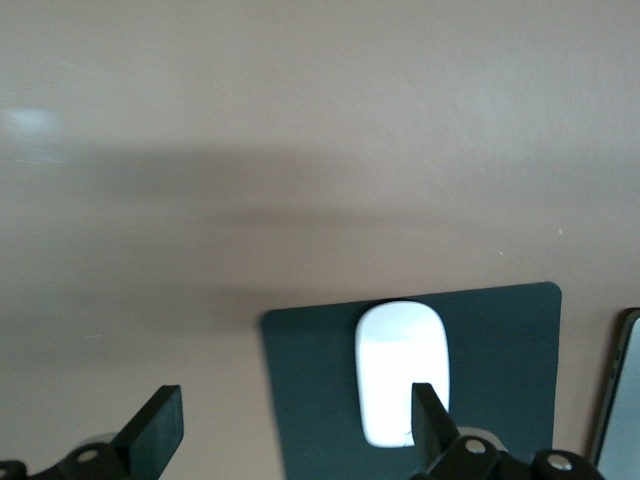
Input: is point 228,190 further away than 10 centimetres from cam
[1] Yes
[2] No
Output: 1
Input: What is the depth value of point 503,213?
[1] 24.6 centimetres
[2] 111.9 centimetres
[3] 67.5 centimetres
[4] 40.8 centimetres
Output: 1
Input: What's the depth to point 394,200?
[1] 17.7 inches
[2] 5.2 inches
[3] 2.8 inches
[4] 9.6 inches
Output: 4
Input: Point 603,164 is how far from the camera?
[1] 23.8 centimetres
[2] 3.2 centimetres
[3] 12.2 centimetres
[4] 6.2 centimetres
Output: 1
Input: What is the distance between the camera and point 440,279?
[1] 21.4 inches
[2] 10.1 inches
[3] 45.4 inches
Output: 2
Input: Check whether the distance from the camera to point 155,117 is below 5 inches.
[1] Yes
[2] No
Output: 2
